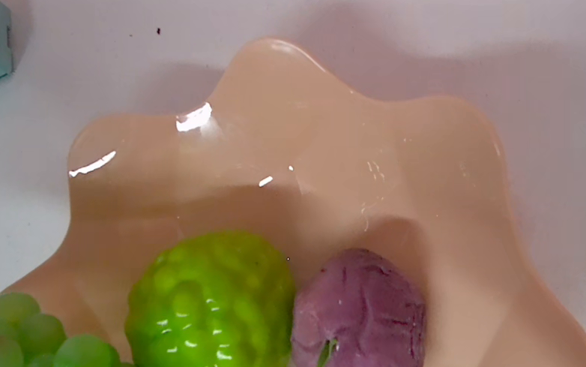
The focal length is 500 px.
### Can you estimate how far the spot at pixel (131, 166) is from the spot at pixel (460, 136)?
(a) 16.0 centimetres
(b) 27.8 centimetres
a

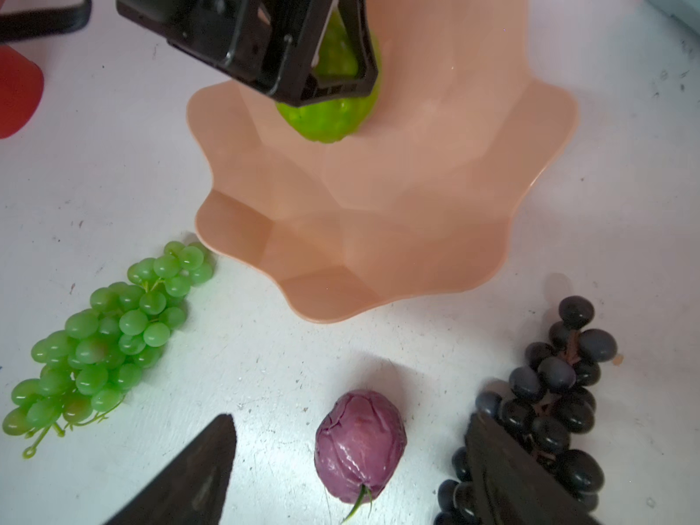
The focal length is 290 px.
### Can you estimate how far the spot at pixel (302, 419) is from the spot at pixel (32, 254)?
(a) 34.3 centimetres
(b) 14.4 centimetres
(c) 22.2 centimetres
a

